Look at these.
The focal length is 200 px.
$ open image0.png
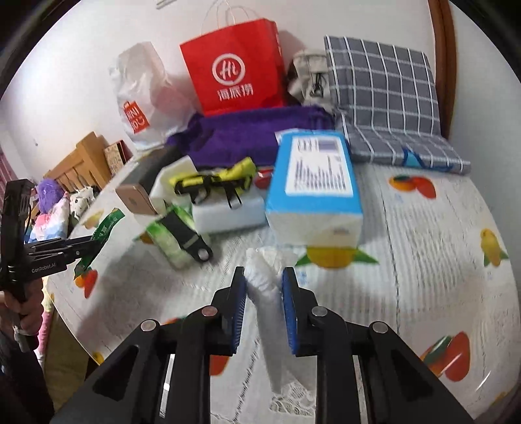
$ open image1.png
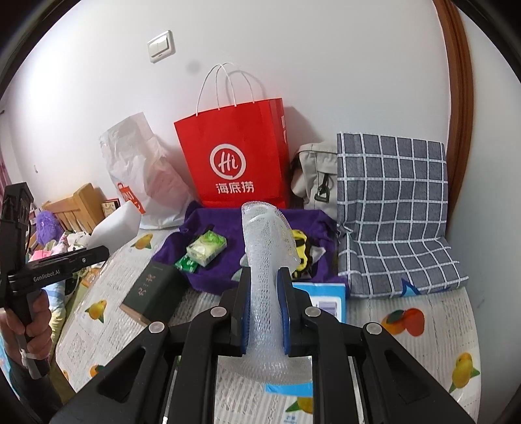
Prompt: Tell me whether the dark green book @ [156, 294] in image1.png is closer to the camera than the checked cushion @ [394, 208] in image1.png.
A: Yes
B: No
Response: A: Yes

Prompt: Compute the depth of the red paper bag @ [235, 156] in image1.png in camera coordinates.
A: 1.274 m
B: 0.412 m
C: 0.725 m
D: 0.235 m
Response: B: 0.412 m

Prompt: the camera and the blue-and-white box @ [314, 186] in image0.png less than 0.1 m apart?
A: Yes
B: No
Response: B: No

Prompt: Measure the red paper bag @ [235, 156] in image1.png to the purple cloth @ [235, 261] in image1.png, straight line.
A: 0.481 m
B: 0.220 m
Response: B: 0.220 m

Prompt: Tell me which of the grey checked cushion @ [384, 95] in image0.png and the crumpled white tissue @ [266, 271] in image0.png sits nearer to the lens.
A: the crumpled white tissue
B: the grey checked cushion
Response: A: the crumpled white tissue

